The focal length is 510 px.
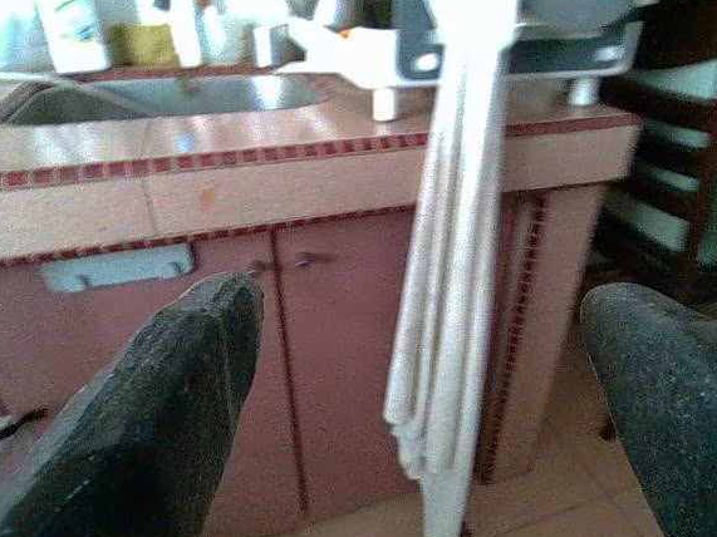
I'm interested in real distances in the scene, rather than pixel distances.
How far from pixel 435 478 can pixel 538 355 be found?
25.6 centimetres

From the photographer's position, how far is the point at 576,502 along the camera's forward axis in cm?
92.6

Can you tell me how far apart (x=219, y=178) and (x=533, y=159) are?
0.341 metres

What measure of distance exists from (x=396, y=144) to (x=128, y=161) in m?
0.254

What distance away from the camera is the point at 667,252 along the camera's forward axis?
2.747 feet

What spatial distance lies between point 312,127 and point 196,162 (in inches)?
5.35

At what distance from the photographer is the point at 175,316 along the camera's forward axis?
0.076 meters

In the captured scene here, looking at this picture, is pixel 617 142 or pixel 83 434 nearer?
pixel 83 434

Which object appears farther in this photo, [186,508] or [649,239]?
[649,239]

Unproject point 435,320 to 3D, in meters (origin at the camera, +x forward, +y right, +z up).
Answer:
(0.611, 0.093, -0.063)

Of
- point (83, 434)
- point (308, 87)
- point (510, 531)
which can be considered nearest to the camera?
point (83, 434)

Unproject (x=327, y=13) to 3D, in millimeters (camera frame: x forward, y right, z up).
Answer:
(764, -47, 385)

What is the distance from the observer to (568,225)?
68.2 centimetres

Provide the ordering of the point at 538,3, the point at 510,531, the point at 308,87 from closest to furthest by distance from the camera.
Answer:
the point at 538,3
the point at 308,87
the point at 510,531

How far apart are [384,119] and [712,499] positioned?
539mm

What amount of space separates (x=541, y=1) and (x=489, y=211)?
0.658 ft

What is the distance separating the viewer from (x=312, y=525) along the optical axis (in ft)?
2.967

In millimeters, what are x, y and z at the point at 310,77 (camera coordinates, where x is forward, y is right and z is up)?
(797, -74, 300)

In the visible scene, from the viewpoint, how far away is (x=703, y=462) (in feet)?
0.208

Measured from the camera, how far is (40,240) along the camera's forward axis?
0.464 meters

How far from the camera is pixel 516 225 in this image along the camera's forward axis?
682mm

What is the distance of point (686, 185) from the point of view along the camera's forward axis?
776 millimetres
